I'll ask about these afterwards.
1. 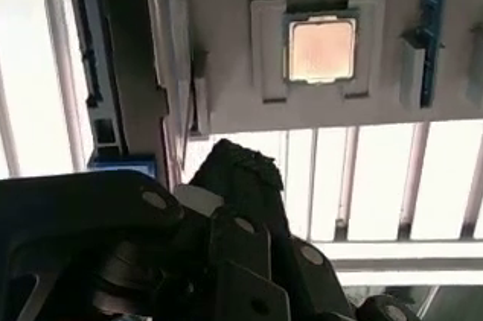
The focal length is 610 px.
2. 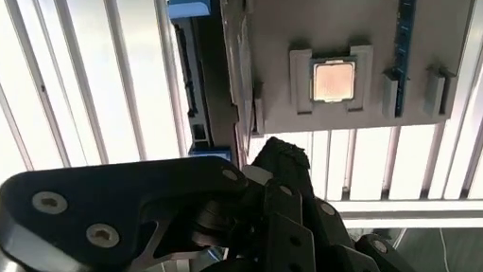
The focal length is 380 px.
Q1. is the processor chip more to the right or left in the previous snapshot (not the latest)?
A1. Right

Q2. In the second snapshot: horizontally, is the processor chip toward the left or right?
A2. Right

